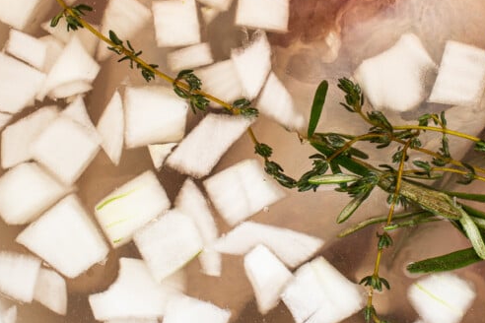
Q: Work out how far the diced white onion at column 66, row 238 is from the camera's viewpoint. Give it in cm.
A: About 35.0 cm
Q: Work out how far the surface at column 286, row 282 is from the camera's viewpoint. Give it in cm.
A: About 33.9 cm
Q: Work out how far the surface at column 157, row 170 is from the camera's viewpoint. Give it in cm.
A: About 34.4 cm
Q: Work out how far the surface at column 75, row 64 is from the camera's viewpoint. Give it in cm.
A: About 34.9 cm
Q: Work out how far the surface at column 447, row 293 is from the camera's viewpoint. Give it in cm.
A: About 33.5 cm
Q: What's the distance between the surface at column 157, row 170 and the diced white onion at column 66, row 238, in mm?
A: About 31 mm
